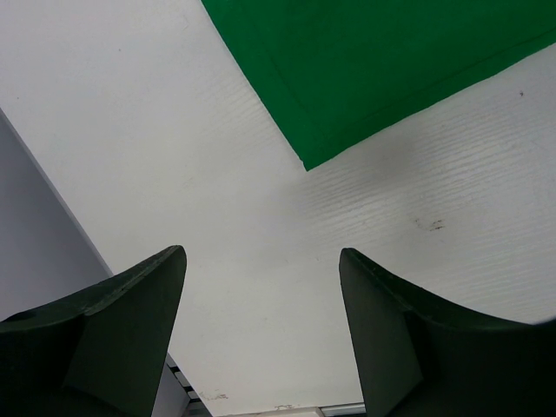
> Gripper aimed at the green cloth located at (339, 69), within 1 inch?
No
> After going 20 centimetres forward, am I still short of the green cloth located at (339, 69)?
No
